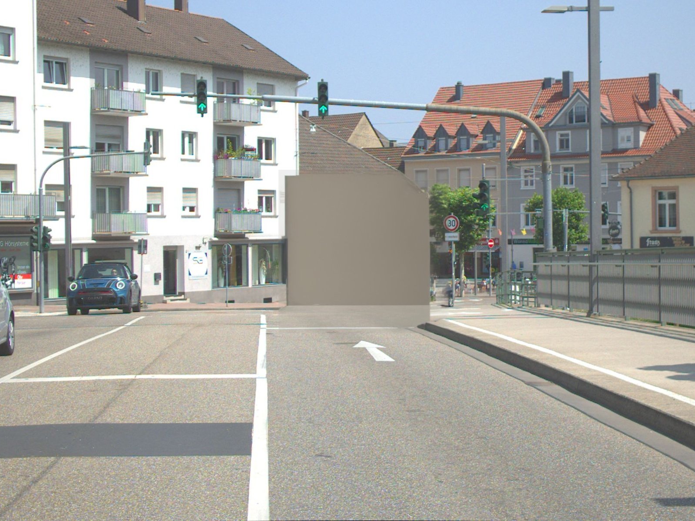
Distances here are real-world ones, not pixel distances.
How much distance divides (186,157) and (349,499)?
65.2m

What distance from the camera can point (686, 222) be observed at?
239ft

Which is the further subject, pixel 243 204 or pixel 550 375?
pixel 243 204

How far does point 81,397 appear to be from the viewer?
14.9m

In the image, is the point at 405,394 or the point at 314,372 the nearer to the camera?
the point at 405,394

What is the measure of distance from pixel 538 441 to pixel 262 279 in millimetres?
67347

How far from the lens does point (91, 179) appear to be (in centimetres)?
6746

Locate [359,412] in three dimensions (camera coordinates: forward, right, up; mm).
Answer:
(13556, 113, -1374)

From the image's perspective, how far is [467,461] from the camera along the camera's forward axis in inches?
415

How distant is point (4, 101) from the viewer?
61.6m

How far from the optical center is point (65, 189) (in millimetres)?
66321

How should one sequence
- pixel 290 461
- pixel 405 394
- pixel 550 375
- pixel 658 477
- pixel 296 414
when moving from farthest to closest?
pixel 550 375 > pixel 405 394 > pixel 296 414 > pixel 290 461 > pixel 658 477

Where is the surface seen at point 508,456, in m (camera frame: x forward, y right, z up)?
(10.76, 1.17, -1.41)

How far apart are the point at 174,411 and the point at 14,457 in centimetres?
302

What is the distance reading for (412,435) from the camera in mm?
11898

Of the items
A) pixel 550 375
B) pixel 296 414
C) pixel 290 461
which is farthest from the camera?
pixel 550 375

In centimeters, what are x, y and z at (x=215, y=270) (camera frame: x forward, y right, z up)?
(7524, -667, -48)

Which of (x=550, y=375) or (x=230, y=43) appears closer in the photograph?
(x=550, y=375)

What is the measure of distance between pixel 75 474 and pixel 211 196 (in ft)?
215

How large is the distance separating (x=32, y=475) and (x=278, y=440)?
2315 millimetres

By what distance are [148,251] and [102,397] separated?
56.6 m

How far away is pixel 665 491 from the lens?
928 centimetres

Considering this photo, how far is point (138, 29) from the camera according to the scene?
72.3m
